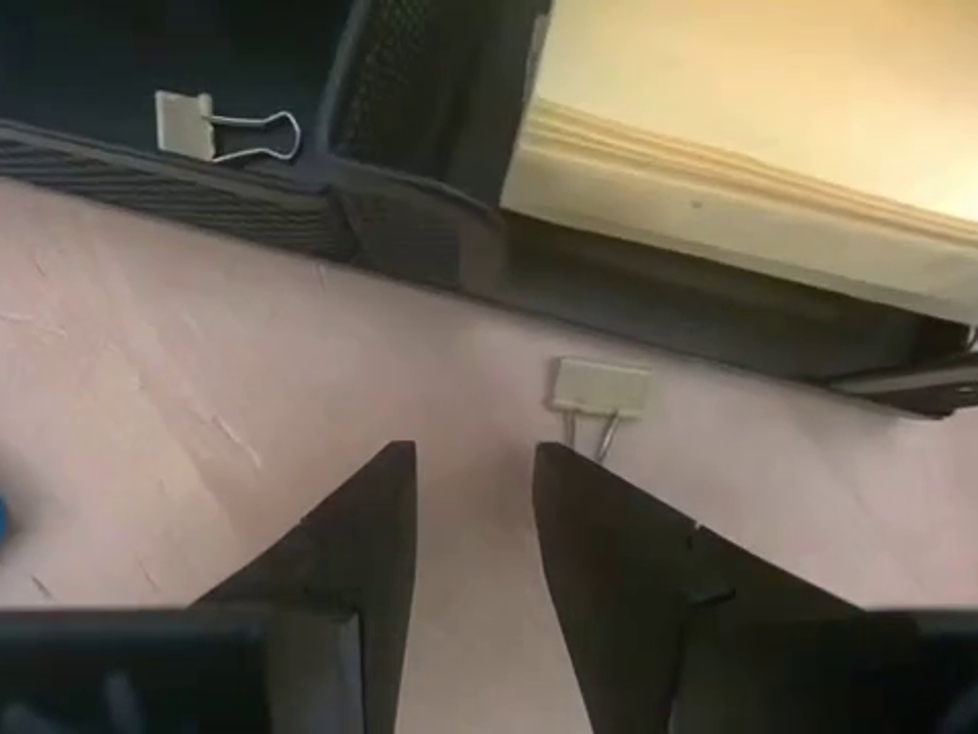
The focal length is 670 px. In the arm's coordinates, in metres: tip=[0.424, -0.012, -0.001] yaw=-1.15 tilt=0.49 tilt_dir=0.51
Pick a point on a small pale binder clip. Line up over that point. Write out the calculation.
Small pale binder clip: at (216, 125)
Spot straight below the gripper: (485, 474)
Offset right in the picture: about -0.049 m
Offset up in the picture: about 0.064 m
Picture right, in the arm's axes = (cos(yaw), sin(yaw)) = (cos(-1.15), sin(-1.15)) = (0.408, -0.913)
Picture up, in the arm's axes = (-sin(yaw), cos(yaw)) = (0.913, 0.408)
Move = offset right * picture right + offset up * picture up = -0.049 * (0.408, -0.913) + 0.064 * (0.913, 0.408) = (0.038, 0.071) m
New position = tip + move = (0.424, -0.012) + (0.038, 0.071) = (0.462, 0.059) m
Distance to move = sqrt(0.038^2 + 0.071^2) = 0.081 m
Lined up before the move (within 0.02 m)? 0.081 >= 0.02, so no
